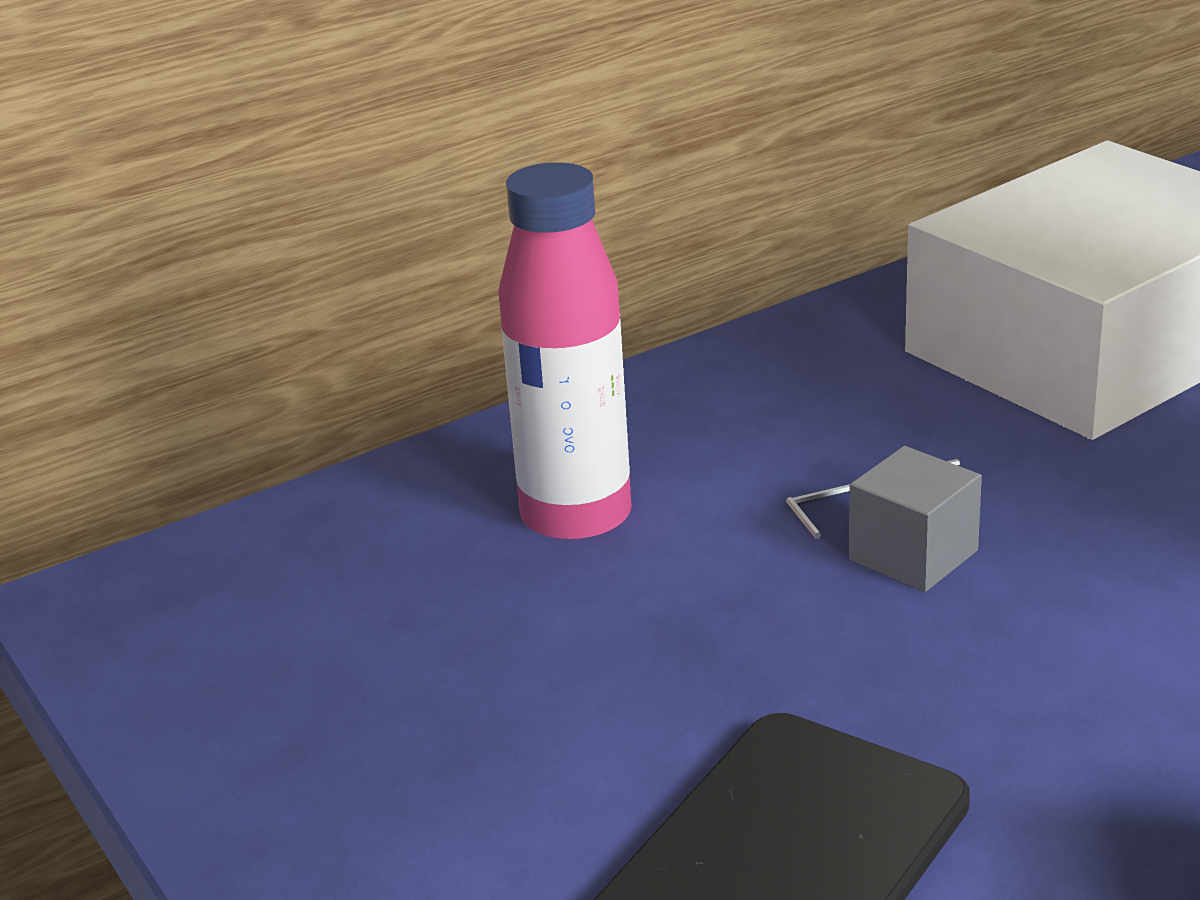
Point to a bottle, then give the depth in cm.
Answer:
[563, 357], 67.6 cm

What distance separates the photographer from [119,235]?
1033 mm

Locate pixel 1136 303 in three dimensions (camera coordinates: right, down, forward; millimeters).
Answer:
(204, -56, 734)

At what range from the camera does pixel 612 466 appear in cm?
70.7

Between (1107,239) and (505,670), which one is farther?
(1107,239)

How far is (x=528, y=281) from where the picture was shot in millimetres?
667

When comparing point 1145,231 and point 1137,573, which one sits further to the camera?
point 1145,231

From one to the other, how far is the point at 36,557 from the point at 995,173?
2.350ft

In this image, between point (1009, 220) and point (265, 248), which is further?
point (265, 248)

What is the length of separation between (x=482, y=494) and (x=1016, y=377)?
0.218m

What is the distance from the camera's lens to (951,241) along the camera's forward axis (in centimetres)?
77.5

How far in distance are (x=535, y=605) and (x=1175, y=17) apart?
938 millimetres

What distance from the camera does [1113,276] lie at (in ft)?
2.423

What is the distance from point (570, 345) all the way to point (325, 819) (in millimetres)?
186

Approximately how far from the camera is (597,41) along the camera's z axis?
1149mm

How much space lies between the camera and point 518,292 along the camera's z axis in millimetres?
671

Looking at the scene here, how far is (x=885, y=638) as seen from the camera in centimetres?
65.2

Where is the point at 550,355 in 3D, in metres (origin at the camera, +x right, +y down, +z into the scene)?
(-0.017, -0.033, 0.676)
